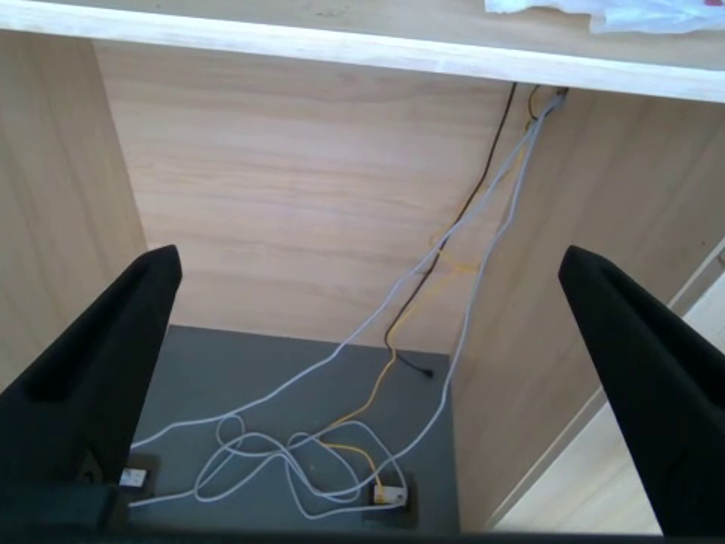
Operator: From where this photo was taken, how far away is point (x=330, y=516)?
(a) 1.095 m (b) 0.555 m
Robot: (a)
Operator: From this vantage point, how far off is point (x=429, y=312)?
(a) 1.275 m (b) 0.769 m
Robot: (a)
Operator: Report the depth value at point (x=600, y=225).
(a) 3.036 m (b) 1.833 m (c) 0.668 m (d) 1.107 m
Robot: (c)
Operator: What distance is there between point (x=55, y=221) and point (x=594, y=452)?
(a) 1.683 m (b) 3.287 m (c) 6.418 m (d) 0.862 m
Robot: (d)
Operator: How far does point (x=55, y=221) lie from the point of view of this shot?
(a) 0.325 m (b) 0.508 m (c) 0.795 m (d) 0.208 m
Robot: (c)
Operator: Taking depth into account, what's the distance between point (x=151, y=516) and point (x=429, y=312)?
(a) 0.549 m (b) 1.101 m (c) 0.778 m (d) 1.560 m
Robot: (c)
Operator: Calculate the distance from point (x=222, y=228) to point (x=600, y=225).
(a) 0.175 m (b) 0.760 m (c) 0.466 m (d) 0.286 m
Robot: (b)
Operator: Find the depth of point (x=222, y=228).
(a) 1.118 m (b) 2.397 m
Robot: (a)
